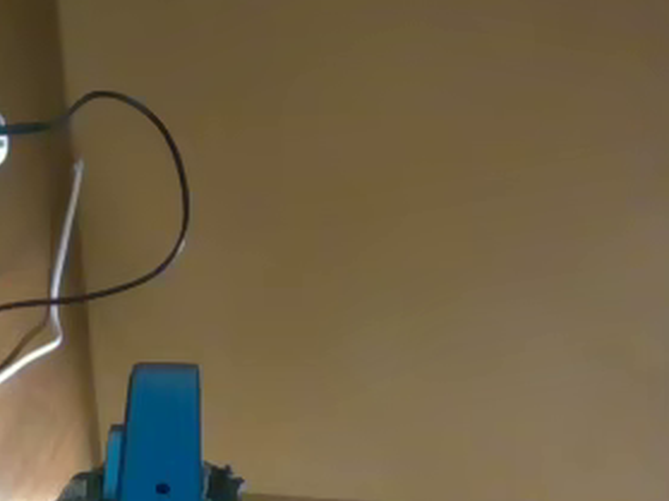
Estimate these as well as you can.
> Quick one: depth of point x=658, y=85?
88.2 centimetres
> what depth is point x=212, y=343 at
97.0 centimetres
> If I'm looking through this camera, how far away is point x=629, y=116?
89.0 centimetres
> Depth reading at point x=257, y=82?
87.7 centimetres
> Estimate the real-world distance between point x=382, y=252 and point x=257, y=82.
24.3 centimetres
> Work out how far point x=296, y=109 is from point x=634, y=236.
39.1 centimetres
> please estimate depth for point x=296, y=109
88.6 centimetres
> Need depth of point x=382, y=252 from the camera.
93.3 centimetres
